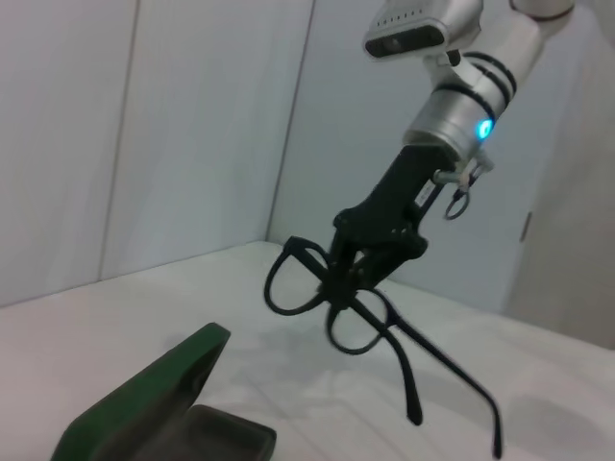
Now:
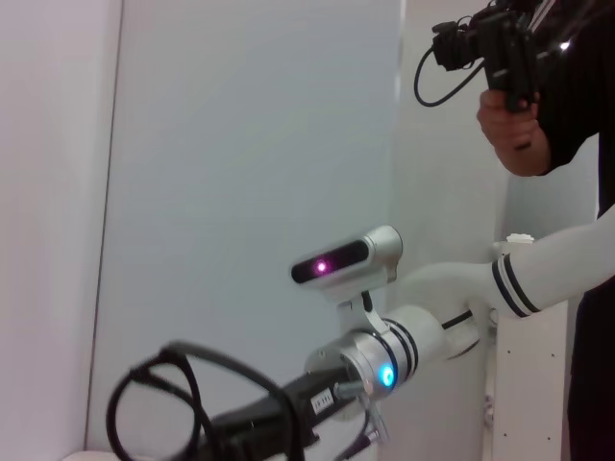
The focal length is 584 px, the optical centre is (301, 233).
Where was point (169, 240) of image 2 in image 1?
[355, 75]
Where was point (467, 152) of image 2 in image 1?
out of view
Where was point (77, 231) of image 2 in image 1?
[280, 57]
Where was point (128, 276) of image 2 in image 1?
[316, 103]
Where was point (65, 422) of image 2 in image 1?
[255, 214]
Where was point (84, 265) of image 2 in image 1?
[282, 88]
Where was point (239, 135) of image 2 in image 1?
out of view
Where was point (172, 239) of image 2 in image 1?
[358, 74]
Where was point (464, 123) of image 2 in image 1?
out of view
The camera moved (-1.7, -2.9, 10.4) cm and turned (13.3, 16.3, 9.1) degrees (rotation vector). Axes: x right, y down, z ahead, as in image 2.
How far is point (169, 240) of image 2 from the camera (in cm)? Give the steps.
Match in image 1: (355, 75)
Lens distortion: small
Corrected for the turn = (355, 75) rotated by (-13.3, -16.3, -9.1) degrees = (173, 220)
Disparity in y = 220 - 240 = -20 px
Pixels from centre = 220 - 233 = -13 px
Depth = (focal length * move down - pixels from centre * move ahead) / disparity = (584 * (-2.9) - (-13) * 10.4) / (-20) = (-1693.6 - (-135.2)) / (-20) = -1558.4 / (-20) = 77.9 cm
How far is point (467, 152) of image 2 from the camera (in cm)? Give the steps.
Match in image 1: out of view, so can't triangulate
Depth: about 183.0 cm
